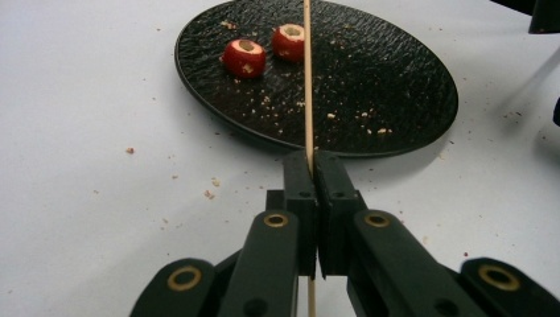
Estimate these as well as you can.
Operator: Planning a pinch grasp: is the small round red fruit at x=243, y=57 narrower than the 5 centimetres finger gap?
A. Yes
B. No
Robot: A.
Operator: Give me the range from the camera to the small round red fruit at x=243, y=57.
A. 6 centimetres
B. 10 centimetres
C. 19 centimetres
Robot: C.
